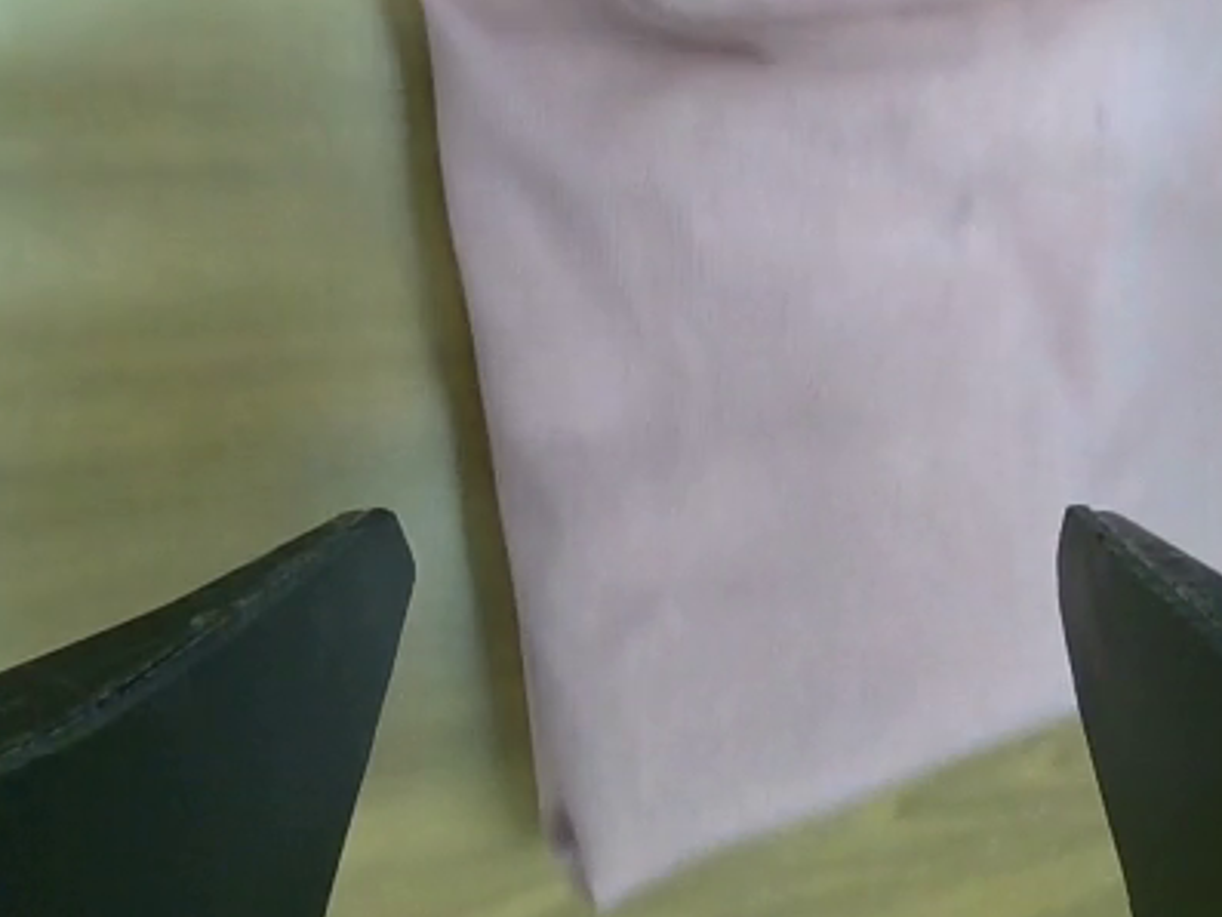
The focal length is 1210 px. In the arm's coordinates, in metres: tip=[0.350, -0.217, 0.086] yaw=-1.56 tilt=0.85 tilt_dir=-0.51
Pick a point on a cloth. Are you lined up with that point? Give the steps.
Cloth: pixel (909, 7)
Spot straight below the gripper: (564, 445)
Offset right in the picture ≈ 0.059 m
Offset up in the picture ≈ 0.071 m
Picture right, in the arm's axes = (cos(yaw), sin(yaw)) = (cos(-1.56), sin(-1.56)) = (0.011, -1.000)
Picture up, in the arm's axes = (-sin(yaw), cos(yaw)) = (1.000, 0.011)
Move = offset right × picture right + offset up × picture up = 0.059 × (0.011, -1.000) + 0.071 × (1.000, 0.011) = (0.072, -0.058) m
Target = tip + move = (0.350, -0.217) + (0.072, -0.058) = (0.422, -0.275) m
Distance to move = √(0.072² + (-0.058)²) = 0.092 m
Lined up (within 0.02 m)? 0.092 ≥ 0.02, so no
